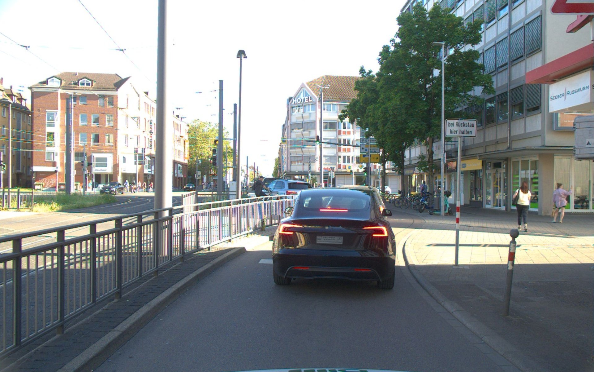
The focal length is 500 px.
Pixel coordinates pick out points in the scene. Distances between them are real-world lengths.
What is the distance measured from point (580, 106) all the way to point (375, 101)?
28.8 m

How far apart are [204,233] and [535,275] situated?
6008 mm

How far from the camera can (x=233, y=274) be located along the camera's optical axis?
8.37 meters

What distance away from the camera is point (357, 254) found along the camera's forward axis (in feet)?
22.3

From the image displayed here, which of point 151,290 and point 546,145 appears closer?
point 151,290

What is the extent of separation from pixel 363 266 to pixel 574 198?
23.0 metres

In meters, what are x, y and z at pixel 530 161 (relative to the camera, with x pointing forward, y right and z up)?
(27.07, 12.39, 1.08)

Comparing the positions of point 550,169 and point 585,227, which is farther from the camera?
point 550,169

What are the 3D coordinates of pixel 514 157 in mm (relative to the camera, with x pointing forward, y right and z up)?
(28799, 12271, 1409)

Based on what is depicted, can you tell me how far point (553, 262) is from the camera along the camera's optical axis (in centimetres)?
988

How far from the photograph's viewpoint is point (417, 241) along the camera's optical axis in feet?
43.7

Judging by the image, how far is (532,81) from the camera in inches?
375

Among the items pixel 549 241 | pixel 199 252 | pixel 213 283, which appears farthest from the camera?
pixel 549 241

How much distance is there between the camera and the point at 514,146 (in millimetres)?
29096

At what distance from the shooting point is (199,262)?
883 centimetres

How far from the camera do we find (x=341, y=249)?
268 inches

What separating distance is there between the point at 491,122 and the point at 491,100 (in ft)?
5.08

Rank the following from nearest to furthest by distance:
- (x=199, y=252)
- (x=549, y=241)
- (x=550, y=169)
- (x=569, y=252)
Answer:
(x=199, y=252) < (x=569, y=252) < (x=549, y=241) < (x=550, y=169)

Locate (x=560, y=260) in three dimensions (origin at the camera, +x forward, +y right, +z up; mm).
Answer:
(10006, 5176, -1479)

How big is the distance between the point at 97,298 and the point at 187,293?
64.0 inches

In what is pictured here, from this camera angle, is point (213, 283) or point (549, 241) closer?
point (213, 283)

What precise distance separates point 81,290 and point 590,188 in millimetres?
26843

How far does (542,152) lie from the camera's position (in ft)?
84.0
